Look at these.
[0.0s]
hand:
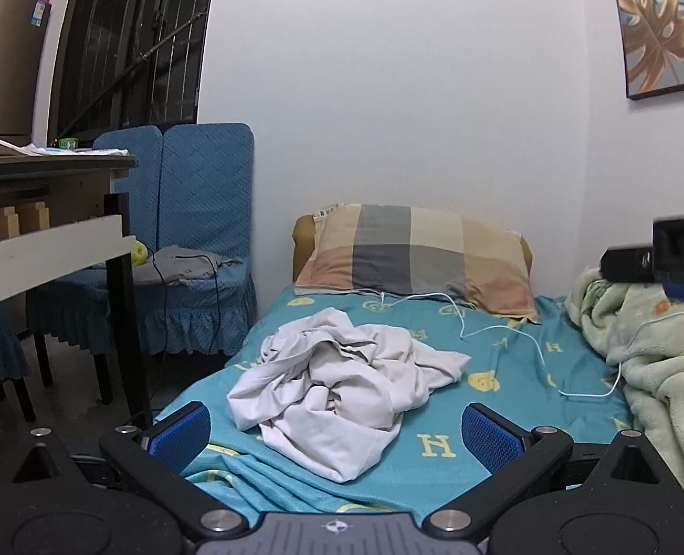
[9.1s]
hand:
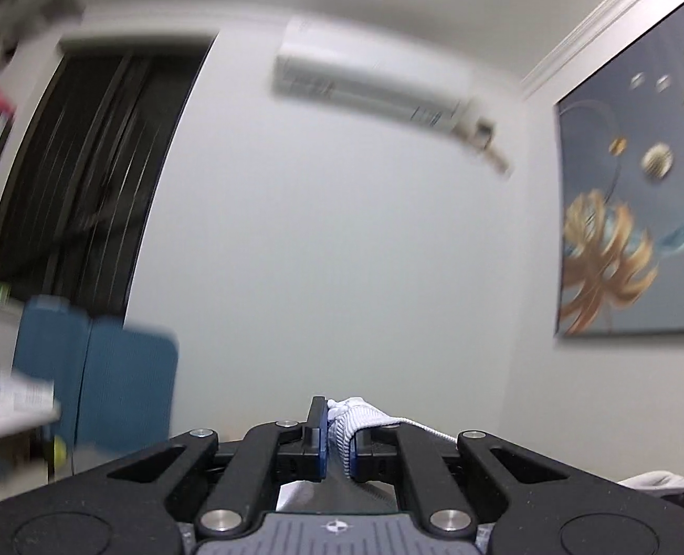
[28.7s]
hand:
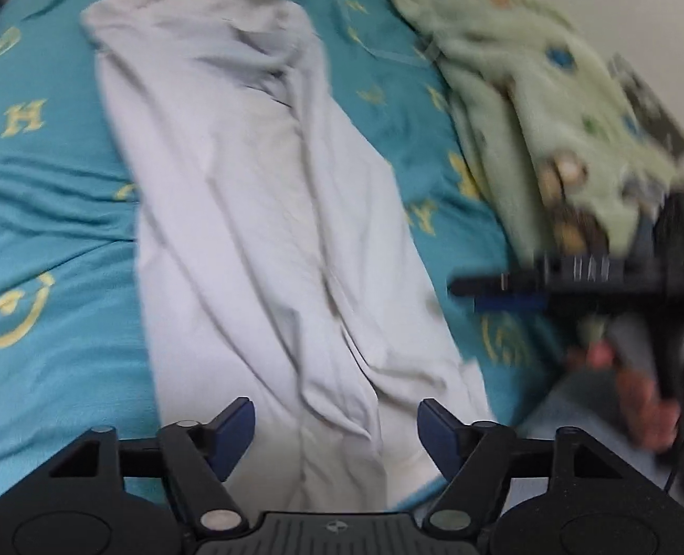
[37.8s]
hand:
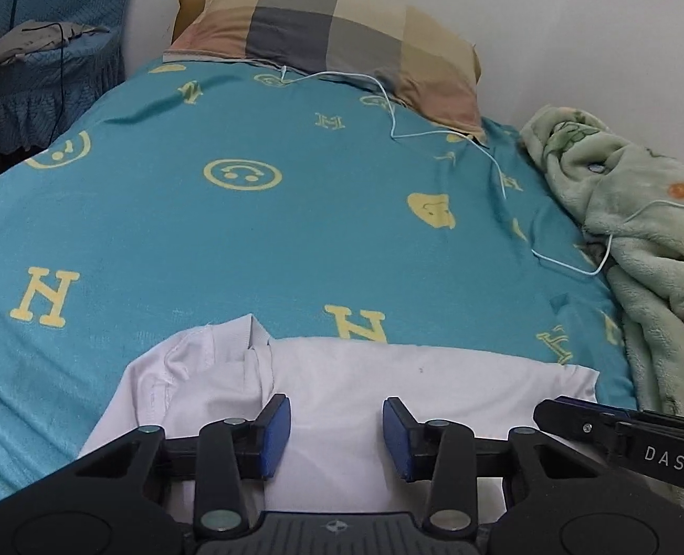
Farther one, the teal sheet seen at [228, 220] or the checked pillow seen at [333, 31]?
That would be the checked pillow.
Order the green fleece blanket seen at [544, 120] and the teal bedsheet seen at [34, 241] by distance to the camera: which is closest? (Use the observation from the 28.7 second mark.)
The teal bedsheet is closer to the camera.
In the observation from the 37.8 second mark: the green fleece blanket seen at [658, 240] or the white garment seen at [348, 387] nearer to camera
Going with the white garment.
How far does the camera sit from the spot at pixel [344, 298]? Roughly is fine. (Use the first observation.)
Depth: 105 centimetres.
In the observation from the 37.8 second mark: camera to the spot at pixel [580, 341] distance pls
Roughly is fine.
The camera is 35 centimetres from the spot at pixel [580, 341].
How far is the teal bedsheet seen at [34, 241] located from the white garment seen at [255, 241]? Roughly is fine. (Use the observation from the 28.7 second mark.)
Looks like 16 centimetres.
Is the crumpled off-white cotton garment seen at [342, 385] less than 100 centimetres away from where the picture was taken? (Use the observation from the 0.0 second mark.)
Yes.
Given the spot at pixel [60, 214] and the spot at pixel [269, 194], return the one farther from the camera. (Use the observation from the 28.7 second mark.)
the spot at pixel [269, 194]
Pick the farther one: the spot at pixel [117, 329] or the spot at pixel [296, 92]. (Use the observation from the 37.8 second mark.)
That would be the spot at pixel [296, 92].
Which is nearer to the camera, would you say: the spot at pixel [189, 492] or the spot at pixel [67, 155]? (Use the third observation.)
It looks like the spot at pixel [189, 492] is nearer.
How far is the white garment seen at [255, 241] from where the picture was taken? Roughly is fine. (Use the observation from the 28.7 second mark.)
About 26 centimetres from the camera.
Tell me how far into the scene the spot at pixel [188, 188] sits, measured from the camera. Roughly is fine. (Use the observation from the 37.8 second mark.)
Close to 32 centimetres.
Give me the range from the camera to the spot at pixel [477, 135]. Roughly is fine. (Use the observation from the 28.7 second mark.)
Somewhere near 49 centimetres.
